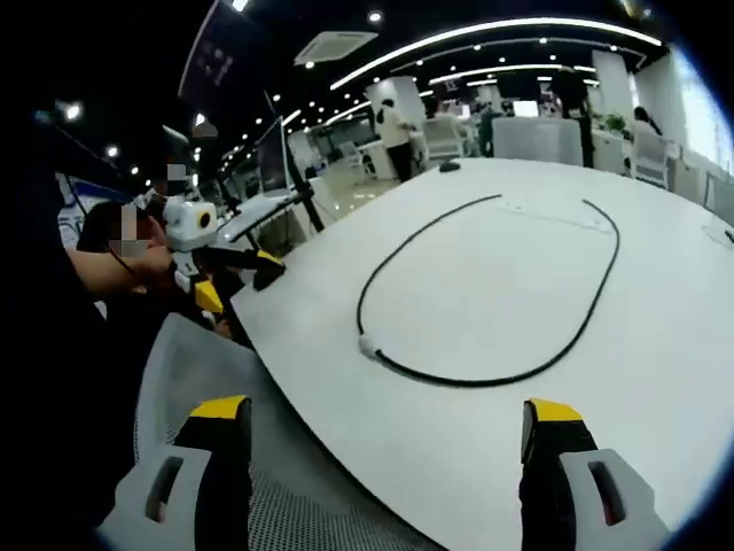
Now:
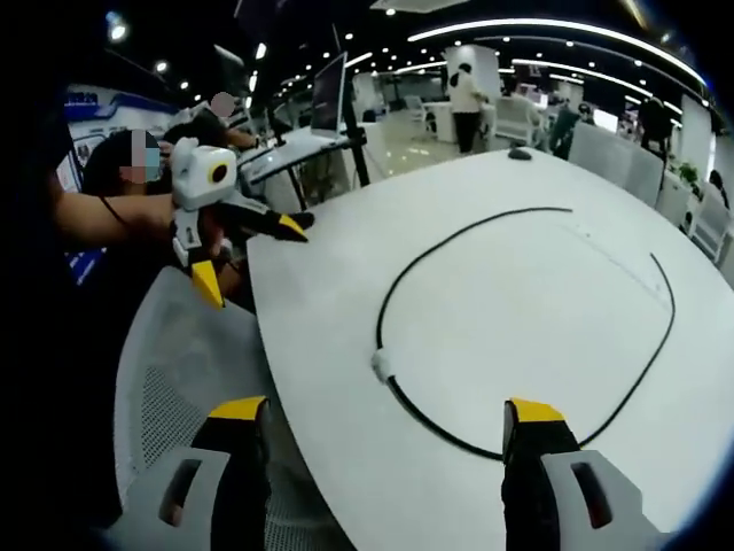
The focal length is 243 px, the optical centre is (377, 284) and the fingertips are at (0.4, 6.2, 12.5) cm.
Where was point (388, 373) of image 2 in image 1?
[374, 348]
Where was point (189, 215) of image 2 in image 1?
[185, 255]
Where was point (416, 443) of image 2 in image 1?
[416, 398]
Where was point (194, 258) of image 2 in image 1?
[195, 281]
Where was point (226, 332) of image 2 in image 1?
[231, 365]
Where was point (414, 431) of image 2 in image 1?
[410, 387]
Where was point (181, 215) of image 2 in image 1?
[178, 255]
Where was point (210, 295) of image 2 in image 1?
[212, 304]
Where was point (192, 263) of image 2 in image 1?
[194, 284]
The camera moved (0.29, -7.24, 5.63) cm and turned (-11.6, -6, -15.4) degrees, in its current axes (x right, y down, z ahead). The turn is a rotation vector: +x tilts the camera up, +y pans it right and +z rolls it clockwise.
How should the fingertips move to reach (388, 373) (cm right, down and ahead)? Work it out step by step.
Match in image 1: (374, 348)
Lens distortion: small
Corrected for the turn = (374, 348) rotated by (11.6, 6, 15.4) degrees = (389, 298)
Shift in y = 298 - 373 = -75 px
Pixels from centre = 298 - 284 = 14 px
Depth = (focal length · move down - pixels from centre · move ahead) / shift = (243 · (-7.24) - 14 · 5.63) / (-75) = (-1759.32 - 78.82) / (-75) = -1838.14 / (-75) = 24.5 cm
Right of the camera ≈ 1.1 cm
Down from the camera ≈ 9.3 cm
Offset = (right, down, depth) - fingertips = (1.1, 9.3, 24.5) - (0.4, 6.2, 12.5) = (0.7, 3.1, 12.0) cm
Between the fingers? no
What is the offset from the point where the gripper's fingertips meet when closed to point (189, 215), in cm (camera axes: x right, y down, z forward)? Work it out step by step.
Match in image 1: (185, 255)
Lens distortion: too large to triangulate
Depth by eye ≈ 20.2 cm
Right of the camera ≈ -20.9 cm
Down from the camera ≈ -7.7 cm
Offset = (right, down, depth) - fingertips = (-20.9, -7.7, 20.2) - (0.4, 6.2, 12.5) = (-21.3, -13.9, 7.7) cm
Between the fingers? no
